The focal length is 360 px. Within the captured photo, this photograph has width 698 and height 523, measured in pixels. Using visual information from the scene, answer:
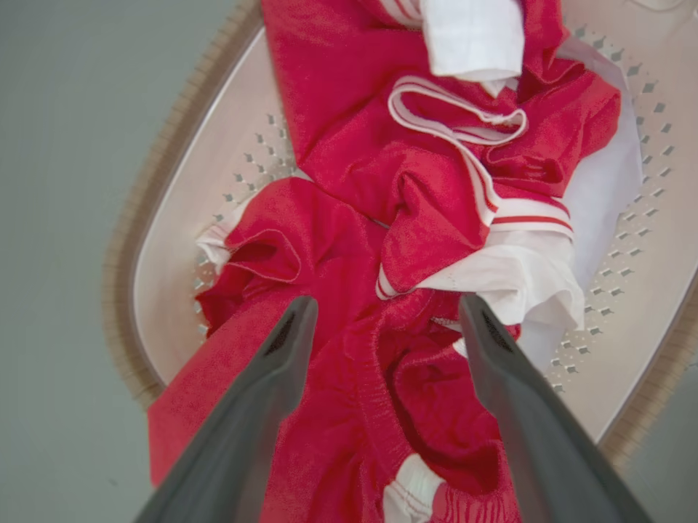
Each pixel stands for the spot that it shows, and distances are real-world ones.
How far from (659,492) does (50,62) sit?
2.155 feet

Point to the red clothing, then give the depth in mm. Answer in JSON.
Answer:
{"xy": [381, 182], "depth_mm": 192}

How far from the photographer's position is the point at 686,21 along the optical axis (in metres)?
0.152

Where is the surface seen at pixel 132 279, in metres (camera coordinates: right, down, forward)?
(-0.097, 0.008, 0.166)

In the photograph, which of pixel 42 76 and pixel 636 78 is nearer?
pixel 636 78

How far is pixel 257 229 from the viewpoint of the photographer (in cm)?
20.2

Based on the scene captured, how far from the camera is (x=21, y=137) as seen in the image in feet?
1.073

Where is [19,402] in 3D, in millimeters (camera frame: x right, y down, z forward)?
(-285, 122, 309)

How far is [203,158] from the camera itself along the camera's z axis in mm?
182

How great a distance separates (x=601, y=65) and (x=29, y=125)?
1.488 ft

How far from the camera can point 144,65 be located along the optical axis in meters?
0.322

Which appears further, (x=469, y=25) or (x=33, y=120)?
(x=33, y=120)

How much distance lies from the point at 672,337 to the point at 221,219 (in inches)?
9.10

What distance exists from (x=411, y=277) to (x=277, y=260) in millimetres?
74

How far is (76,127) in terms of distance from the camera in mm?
323

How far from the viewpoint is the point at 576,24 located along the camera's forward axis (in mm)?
190

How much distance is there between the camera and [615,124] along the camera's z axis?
0.195 meters
